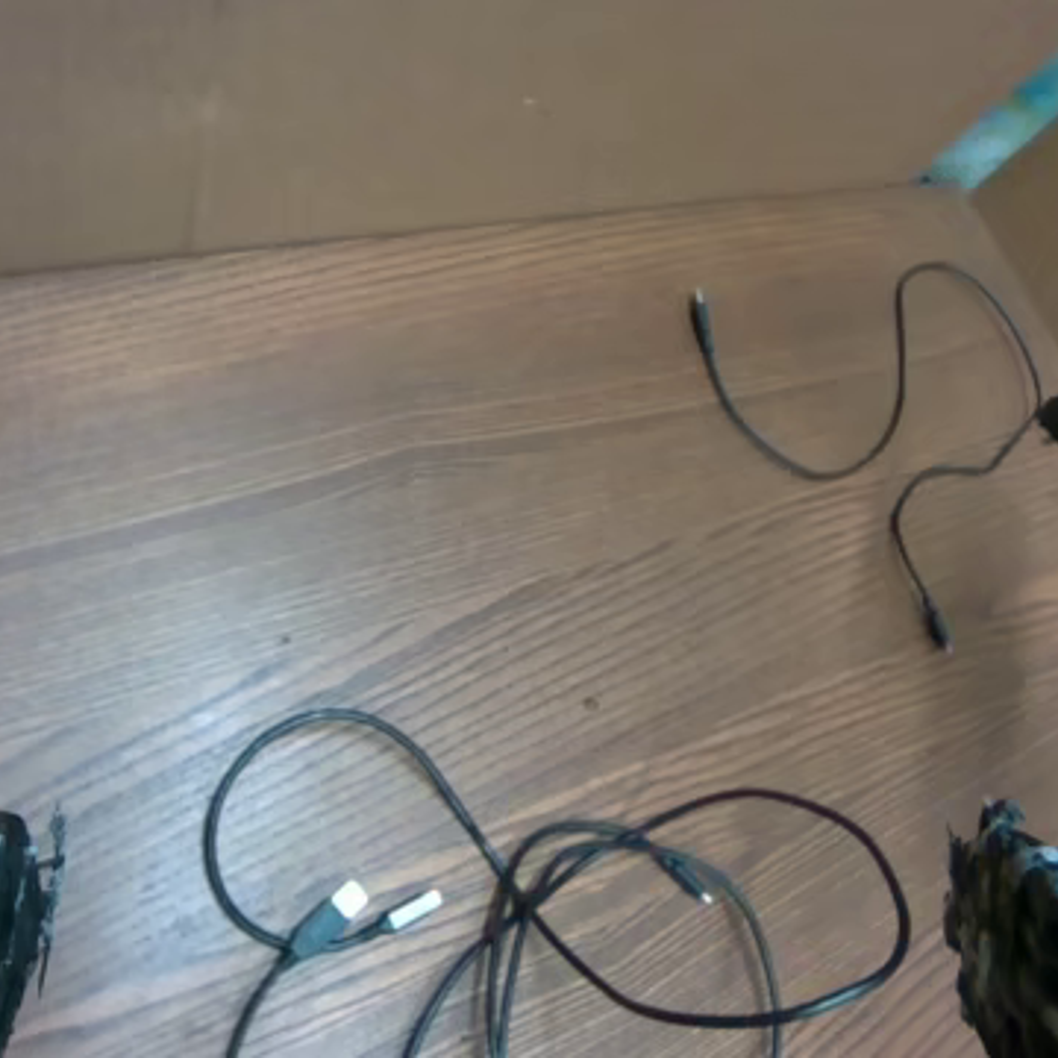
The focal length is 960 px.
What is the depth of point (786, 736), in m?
0.603
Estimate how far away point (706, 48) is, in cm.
59.0
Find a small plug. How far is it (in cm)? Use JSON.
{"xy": [321, 927], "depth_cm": 45.6}
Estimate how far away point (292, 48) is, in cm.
46.7
